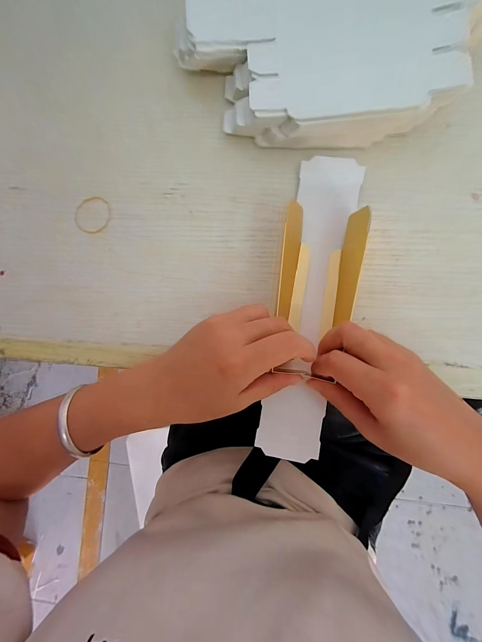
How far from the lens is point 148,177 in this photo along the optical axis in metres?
0.255

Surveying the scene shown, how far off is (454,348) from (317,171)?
184mm

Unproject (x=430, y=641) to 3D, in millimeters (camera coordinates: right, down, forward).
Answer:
(587, 995, 824)

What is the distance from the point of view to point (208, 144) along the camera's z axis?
9.78 inches

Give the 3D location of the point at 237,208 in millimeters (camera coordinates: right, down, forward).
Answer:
(-3, -101, 239)

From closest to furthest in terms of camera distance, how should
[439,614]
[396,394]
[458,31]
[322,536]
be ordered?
[396,394]
[458,31]
[322,536]
[439,614]

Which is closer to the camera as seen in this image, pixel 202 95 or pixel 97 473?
pixel 202 95

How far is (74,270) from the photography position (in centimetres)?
25.2

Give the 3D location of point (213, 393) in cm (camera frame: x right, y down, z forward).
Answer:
(-1.7, 4.6, 16.8)

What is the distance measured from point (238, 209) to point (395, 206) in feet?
0.440

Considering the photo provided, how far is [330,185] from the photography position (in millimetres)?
226

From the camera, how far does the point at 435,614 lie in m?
0.837

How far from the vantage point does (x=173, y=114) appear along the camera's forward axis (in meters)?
0.253

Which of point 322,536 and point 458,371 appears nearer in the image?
point 458,371

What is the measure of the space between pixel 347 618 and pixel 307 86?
0.387 meters

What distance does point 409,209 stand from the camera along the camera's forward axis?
0.734 feet

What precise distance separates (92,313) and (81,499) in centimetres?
112.5

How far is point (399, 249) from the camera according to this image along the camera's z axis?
0.731ft

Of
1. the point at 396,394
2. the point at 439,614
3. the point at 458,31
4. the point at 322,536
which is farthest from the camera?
the point at 439,614

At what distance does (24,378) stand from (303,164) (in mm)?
1244

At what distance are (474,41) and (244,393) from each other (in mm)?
328

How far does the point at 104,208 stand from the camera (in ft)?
0.820

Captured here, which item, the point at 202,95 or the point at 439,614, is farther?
the point at 439,614
